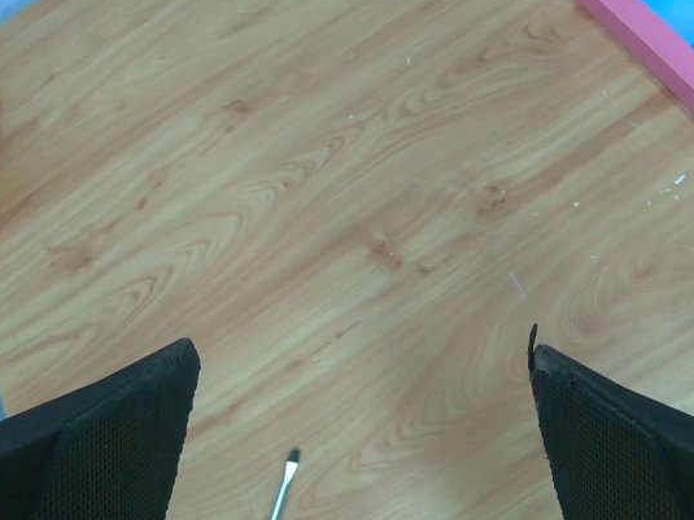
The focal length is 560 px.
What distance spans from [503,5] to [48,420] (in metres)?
0.455

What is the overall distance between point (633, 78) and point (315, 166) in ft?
0.800

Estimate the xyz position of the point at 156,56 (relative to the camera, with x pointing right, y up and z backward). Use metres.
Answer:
(-0.170, 0.182, -0.510)

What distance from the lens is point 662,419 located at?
8.9 cm

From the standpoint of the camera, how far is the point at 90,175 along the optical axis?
0.491 meters

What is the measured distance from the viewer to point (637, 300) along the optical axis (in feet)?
1.189

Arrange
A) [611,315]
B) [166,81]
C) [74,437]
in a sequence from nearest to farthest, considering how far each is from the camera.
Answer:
1. [74,437]
2. [611,315]
3. [166,81]

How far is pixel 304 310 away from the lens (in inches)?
16.28

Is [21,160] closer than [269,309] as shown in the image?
No

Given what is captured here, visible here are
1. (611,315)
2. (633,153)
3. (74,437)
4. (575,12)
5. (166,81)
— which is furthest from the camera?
(166,81)

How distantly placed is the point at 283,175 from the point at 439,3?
0.189 m

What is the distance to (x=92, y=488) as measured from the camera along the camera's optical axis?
0.301 feet

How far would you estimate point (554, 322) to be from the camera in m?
0.371

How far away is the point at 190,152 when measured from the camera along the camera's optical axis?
0.474 meters

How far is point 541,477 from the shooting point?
13.66 inches

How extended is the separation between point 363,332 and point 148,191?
221mm

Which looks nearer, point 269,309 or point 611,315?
point 611,315

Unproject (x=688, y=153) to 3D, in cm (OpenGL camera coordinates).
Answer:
(23.6, 7.4, -38.1)

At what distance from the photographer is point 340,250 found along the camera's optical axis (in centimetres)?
42.0

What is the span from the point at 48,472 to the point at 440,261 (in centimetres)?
34.1

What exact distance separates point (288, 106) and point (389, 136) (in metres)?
0.091

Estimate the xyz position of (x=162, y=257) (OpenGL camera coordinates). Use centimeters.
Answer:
(-14.7, 0.2, -45.3)

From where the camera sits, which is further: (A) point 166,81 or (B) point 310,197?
(A) point 166,81
